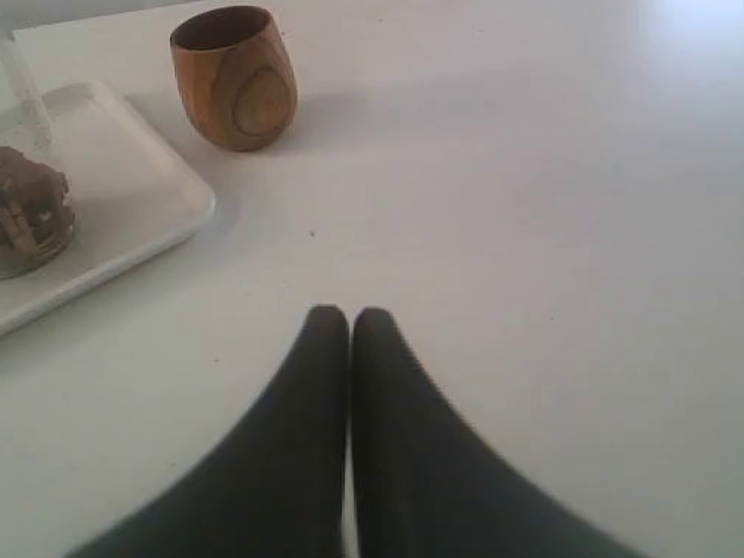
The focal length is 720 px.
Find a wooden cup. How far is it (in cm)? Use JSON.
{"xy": [235, 78], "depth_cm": 47.0}
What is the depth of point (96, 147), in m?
0.537
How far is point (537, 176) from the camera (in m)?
0.420
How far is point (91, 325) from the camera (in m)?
0.381
